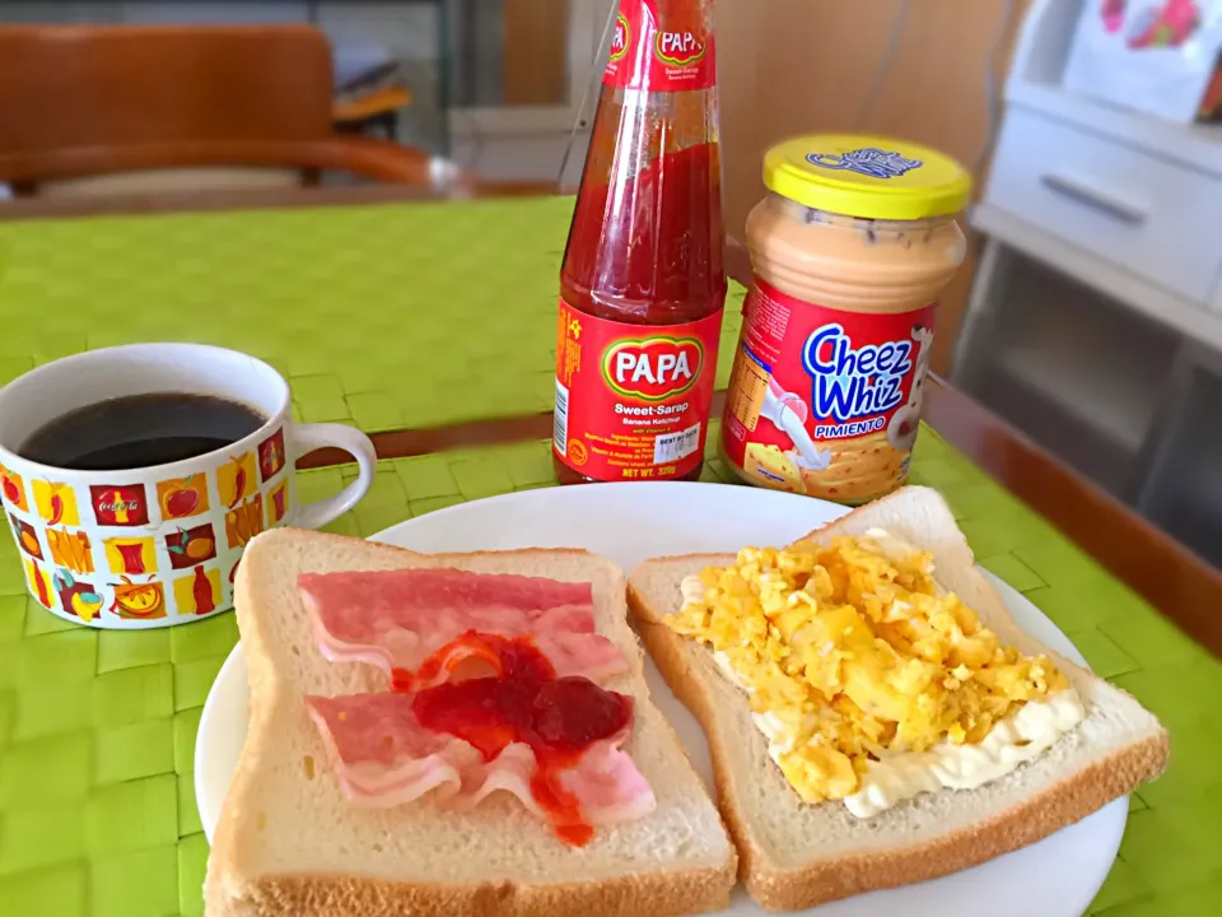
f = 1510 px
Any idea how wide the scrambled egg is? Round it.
About 8 cm across.
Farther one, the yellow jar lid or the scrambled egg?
My answer is the yellow jar lid.
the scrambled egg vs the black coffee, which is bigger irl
Looks like the scrambled egg.
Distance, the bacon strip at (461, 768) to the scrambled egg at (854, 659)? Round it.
Straight line: 11 cm.
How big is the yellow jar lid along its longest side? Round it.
Roughly 7 cm at its longest.
